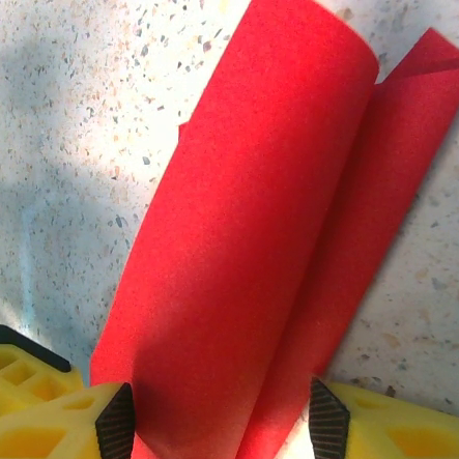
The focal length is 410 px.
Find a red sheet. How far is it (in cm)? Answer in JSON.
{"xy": [228, 238], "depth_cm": 7.5}
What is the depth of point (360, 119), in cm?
7.4
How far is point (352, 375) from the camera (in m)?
0.091
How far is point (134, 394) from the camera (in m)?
0.092
